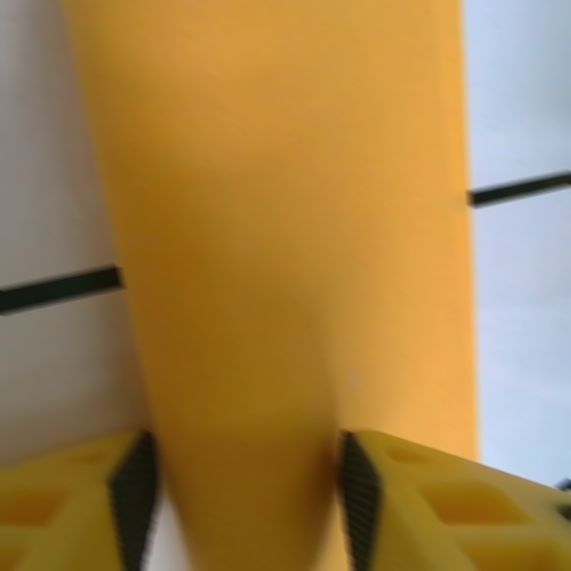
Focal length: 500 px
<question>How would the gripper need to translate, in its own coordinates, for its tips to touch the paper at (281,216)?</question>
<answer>right by 0.6 centimetres; up by 4.0 centimetres; forward by 1.8 centimetres</answer>
